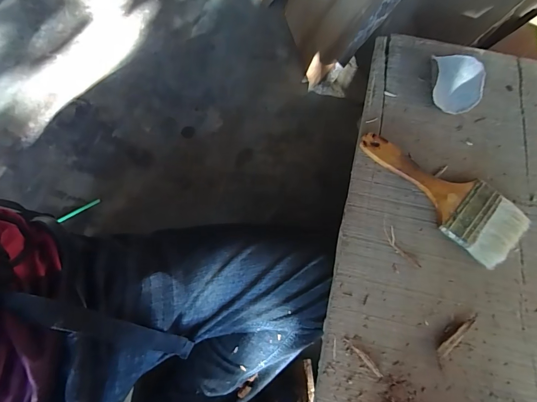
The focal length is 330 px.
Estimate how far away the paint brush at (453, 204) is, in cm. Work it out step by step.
Edge pixels: (368, 133), (512, 249)
True span parallel to the image plane ≈ 20.4 cm
Apparent span = √((512 − 368)² + (249 − 133)²) = 185 px
Depth = focal length × true span ÷ apparent span = 330 × 20.4 ÷ 185 = 36.4 cm
